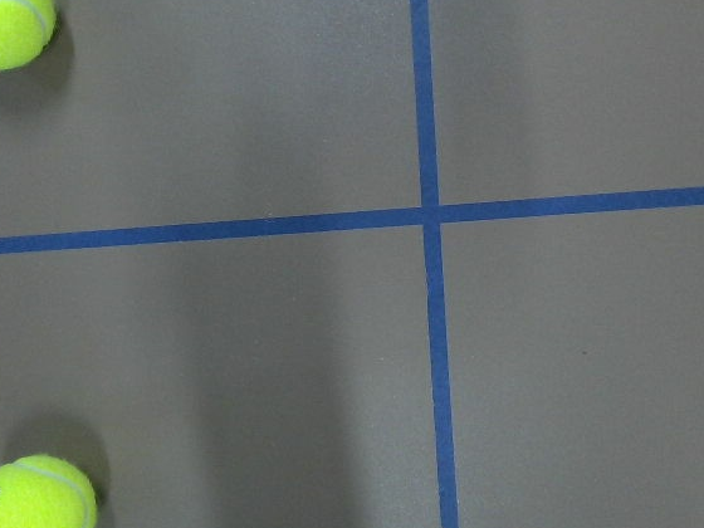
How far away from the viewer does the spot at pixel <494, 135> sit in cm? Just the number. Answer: 33.4
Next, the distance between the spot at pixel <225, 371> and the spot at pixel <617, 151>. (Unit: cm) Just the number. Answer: 26.1
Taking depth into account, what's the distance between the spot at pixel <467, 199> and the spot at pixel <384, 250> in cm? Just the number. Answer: 5.6
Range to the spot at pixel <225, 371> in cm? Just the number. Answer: 34.9
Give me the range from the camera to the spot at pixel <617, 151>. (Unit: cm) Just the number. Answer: 33.0
